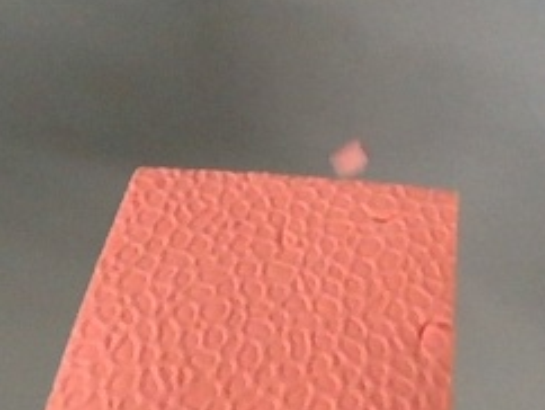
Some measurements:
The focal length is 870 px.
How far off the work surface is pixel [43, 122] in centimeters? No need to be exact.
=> approximately 0 cm
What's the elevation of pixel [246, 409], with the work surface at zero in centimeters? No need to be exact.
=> approximately 19 cm
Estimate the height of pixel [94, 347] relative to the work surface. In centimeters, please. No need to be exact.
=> approximately 18 cm
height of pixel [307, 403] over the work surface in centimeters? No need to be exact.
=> approximately 18 cm
